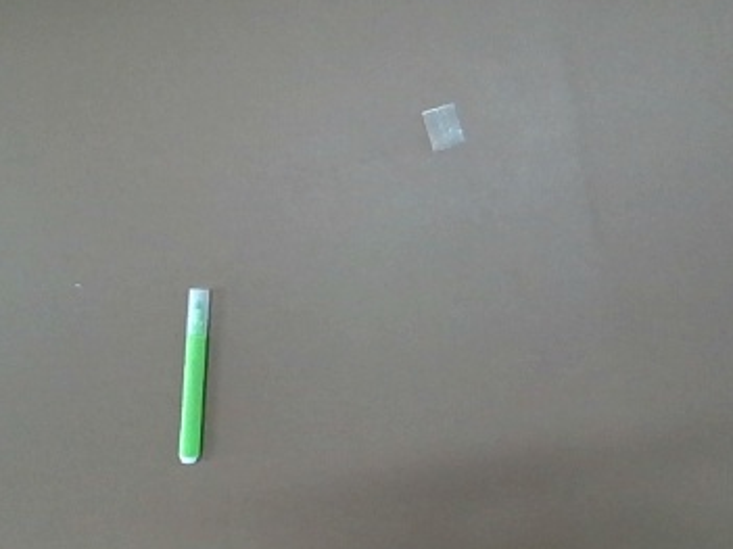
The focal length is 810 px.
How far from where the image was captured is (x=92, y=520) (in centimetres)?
62.7

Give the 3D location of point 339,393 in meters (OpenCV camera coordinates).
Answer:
(-0.020, 0.088, 0.597)

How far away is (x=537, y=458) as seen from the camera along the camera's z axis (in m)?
0.575

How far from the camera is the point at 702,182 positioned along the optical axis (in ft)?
1.835

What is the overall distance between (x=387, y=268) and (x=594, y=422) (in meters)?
0.185

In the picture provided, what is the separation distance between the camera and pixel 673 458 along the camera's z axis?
1.840 ft

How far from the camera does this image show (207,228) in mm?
613

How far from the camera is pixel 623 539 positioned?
565 mm

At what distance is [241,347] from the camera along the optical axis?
609 millimetres

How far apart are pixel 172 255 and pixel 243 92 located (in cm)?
13.3

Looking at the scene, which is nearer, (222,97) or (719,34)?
(719,34)

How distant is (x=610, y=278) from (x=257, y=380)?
268mm

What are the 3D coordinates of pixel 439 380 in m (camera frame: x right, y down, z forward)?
(0.053, 0.078, 0.586)

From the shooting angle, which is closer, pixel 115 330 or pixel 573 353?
pixel 573 353

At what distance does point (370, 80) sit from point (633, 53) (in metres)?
0.187

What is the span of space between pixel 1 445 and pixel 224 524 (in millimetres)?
190

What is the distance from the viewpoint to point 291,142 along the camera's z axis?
604 mm

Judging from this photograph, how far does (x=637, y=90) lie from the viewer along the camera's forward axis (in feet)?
1.857

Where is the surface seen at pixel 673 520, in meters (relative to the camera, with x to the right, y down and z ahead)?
(0.218, 0.175, 0.560)

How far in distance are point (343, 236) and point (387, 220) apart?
3.5 centimetres
